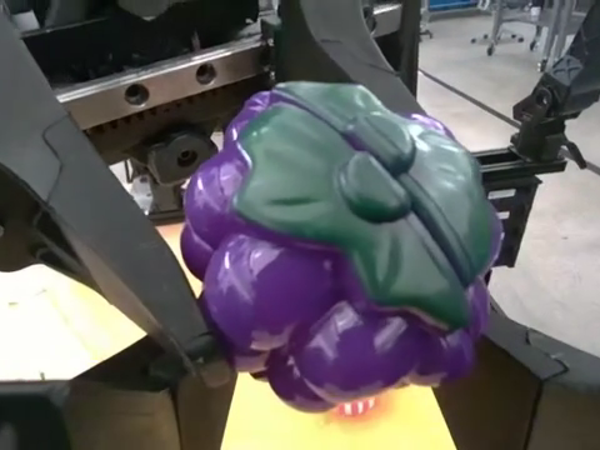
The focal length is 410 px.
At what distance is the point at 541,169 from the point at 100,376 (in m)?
0.750

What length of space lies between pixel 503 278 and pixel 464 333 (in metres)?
1.808

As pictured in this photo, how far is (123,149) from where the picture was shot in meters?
0.119

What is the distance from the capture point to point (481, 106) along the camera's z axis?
3.375 meters

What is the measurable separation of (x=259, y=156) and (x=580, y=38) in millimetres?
635

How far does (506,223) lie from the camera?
0.698 m

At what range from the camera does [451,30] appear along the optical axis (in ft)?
17.645

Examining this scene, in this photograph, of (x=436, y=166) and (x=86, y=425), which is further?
(x=436, y=166)

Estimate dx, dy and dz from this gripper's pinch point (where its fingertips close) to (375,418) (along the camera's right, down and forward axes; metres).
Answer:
(0.053, 0.136, 0.216)

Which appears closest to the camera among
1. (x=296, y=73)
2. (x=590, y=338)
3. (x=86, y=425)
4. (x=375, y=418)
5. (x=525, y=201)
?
(x=86, y=425)

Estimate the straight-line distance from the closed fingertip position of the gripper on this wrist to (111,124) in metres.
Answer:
0.080

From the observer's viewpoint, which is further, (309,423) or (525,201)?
(525,201)

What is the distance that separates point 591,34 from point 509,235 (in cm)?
32.6

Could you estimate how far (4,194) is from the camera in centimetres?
8.3

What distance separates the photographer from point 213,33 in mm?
124

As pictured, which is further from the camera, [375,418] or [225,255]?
[375,418]

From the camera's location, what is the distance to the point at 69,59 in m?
0.108

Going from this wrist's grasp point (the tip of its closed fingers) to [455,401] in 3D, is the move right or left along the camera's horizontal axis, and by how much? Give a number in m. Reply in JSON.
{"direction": "right", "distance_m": 0.024}

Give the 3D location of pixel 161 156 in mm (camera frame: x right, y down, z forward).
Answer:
(-42, -21, 123)

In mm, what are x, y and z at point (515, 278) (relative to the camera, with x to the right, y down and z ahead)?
(885, 218, 1666)

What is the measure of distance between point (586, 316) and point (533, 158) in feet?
3.664

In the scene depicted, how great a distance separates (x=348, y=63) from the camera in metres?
0.108

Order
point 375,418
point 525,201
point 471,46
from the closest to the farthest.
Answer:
1. point 375,418
2. point 525,201
3. point 471,46

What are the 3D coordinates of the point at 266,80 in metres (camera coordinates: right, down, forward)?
(-0.011, -0.047, 0.133)

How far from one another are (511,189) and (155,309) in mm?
708

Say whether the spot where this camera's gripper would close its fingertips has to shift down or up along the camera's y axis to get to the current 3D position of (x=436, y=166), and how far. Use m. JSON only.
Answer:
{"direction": "up", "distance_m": 0.030}

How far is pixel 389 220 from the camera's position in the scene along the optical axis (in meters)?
0.065
